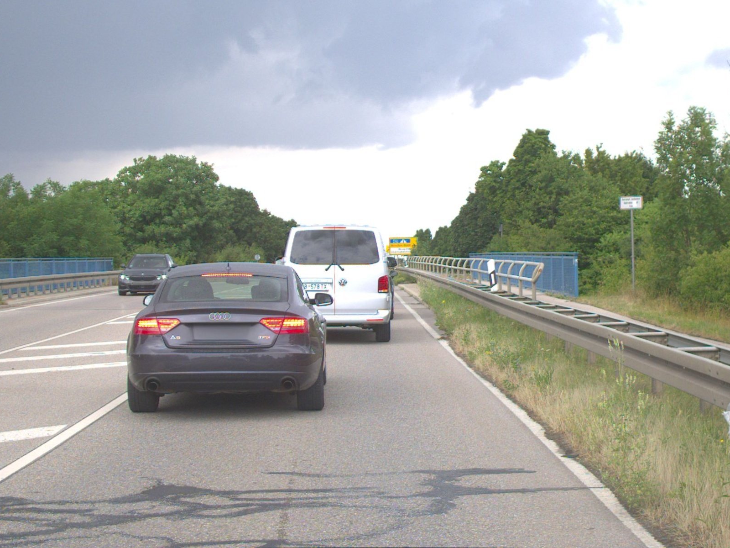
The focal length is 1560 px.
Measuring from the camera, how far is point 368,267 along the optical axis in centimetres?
2542

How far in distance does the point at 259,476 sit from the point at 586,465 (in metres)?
2.35

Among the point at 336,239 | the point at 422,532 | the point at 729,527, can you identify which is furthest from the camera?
the point at 336,239

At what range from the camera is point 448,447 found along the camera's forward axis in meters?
12.3

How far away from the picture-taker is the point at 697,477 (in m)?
9.04

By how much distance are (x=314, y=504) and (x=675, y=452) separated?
2386mm

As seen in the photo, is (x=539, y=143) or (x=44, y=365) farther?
(x=539, y=143)

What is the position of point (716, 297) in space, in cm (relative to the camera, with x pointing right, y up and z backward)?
(738, -50, -3278)

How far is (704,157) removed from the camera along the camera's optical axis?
36.8 m

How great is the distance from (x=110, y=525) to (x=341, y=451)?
11.5 ft

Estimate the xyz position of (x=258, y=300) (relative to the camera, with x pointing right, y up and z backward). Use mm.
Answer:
(-955, -234, -13947)

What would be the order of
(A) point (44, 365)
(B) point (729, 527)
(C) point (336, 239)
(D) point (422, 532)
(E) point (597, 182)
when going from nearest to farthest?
(B) point (729, 527), (D) point (422, 532), (A) point (44, 365), (C) point (336, 239), (E) point (597, 182)

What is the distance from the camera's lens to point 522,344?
2061 centimetres

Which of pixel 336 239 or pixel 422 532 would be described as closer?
pixel 422 532

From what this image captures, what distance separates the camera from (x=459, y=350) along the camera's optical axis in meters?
24.0

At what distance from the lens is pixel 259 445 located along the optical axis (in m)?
12.4

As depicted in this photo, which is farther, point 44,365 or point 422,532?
point 44,365

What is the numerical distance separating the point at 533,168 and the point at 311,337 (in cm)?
6497

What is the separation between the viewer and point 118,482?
34.1ft

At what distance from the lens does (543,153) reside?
78.5 meters

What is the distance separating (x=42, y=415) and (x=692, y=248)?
1016 inches

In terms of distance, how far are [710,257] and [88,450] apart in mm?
22958

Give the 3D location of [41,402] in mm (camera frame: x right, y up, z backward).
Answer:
(-3284, -1296, -15919)
